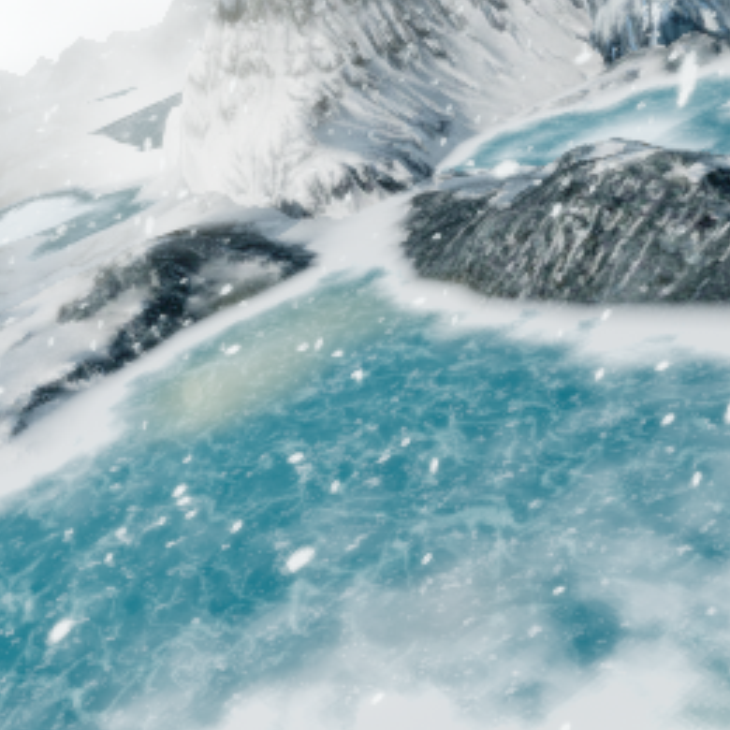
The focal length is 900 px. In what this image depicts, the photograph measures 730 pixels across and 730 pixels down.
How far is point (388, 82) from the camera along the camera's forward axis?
17.8 m

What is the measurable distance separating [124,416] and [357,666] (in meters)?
5.77

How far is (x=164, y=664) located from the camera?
6639 millimetres

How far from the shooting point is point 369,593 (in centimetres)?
669

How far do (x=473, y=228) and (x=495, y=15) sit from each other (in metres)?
9.59

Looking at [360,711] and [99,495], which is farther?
[99,495]

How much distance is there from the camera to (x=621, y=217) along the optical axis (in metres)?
9.77

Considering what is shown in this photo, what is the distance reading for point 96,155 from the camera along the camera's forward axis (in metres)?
29.2

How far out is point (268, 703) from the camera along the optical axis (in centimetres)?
587

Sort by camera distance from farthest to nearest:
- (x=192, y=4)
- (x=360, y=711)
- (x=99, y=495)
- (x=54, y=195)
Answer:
(x=192, y=4) > (x=54, y=195) > (x=99, y=495) > (x=360, y=711)

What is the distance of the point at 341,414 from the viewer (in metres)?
9.47

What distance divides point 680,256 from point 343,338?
4.00 m

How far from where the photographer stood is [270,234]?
14851mm

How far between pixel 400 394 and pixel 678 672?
4736 mm

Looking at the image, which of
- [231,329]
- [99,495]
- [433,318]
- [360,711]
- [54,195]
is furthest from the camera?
[54,195]

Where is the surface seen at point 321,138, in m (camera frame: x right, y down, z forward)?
(-0.80, -3.77, 16.13)

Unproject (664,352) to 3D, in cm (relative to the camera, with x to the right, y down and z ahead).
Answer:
(269, -6, 840)

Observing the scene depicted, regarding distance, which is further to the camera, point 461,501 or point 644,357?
point 644,357

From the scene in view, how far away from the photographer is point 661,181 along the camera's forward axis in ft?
32.5

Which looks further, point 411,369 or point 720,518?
point 411,369

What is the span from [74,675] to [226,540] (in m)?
1.77

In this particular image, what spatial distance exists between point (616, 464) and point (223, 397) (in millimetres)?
5066

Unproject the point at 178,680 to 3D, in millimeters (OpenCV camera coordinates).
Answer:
(-1402, 2375, 6396)
